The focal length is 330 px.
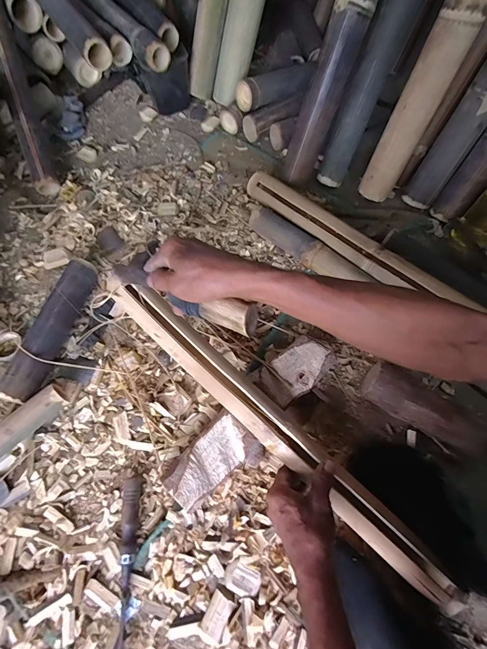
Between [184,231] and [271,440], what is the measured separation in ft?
1.492

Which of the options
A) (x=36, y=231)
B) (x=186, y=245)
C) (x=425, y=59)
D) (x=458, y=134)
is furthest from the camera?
(x=36, y=231)

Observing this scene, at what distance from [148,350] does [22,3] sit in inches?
32.98

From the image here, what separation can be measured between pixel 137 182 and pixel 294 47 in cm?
57.8

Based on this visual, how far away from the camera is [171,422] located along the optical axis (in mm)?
537

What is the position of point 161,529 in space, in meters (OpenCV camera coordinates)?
(-0.120, 0.303, 0.484)

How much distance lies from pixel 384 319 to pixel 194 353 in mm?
271

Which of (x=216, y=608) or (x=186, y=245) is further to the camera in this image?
(x=216, y=608)

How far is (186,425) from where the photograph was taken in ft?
1.754

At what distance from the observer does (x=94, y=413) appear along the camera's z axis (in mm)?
549

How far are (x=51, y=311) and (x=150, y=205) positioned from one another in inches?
12.41

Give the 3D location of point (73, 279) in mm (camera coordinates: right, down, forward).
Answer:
(-308, -82, 596)

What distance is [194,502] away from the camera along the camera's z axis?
0.455 metres

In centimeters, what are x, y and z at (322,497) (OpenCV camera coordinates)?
(9.9, 21.5, 40.9)

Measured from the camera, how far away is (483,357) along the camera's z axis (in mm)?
299

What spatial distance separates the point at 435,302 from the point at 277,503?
0.988 feet

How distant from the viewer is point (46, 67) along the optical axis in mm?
836

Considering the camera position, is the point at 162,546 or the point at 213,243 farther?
the point at 213,243

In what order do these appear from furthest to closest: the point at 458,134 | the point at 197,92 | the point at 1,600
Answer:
the point at 197,92 → the point at 458,134 → the point at 1,600

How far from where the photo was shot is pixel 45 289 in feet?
2.141

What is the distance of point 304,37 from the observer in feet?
2.879

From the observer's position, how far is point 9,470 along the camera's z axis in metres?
0.514

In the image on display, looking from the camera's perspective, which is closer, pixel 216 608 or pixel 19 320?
pixel 216 608
